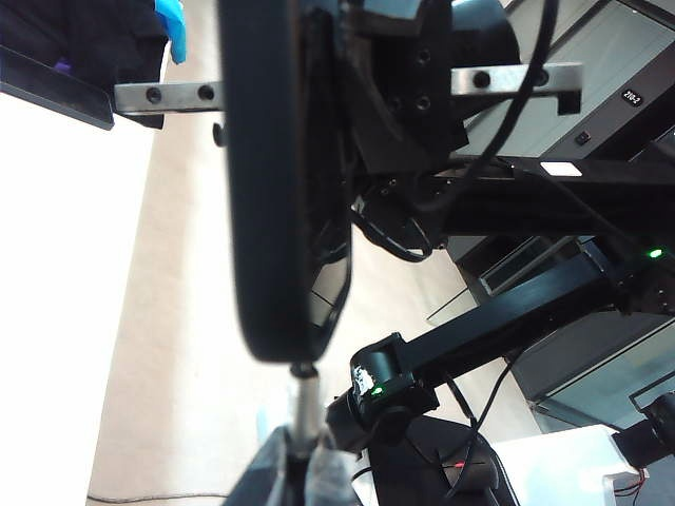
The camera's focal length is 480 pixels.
In this photo, of the spot at pixel (522, 395) and the spot at pixel (482, 279), the one closer to the camera is the spot at pixel (522, 395).
From the lens, the spot at pixel (446, 368) is about 45.2 cm away.
From the camera's viewpoint, the closer of the spot at pixel (41, 466) and the spot at pixel (156, 98) is the spot at pixel (156, 98).
The 3D distance between the spot at pixel (41, 466) and the spot at pixel (514, 228) comes to 36.2 cm.
A string stretched from the spot at pixel (482, 279) to the spot at pixel (156, 98) would measure 357.5 cm.
Depth-wise, the spot at pixel (10, 279) exceeds the spot at pixel (514, 228) by 8.0 cm.
The actual distance between the spot at pixel (522, 395) and the spot at pixel (446, 368) is close to 281.5 cm.
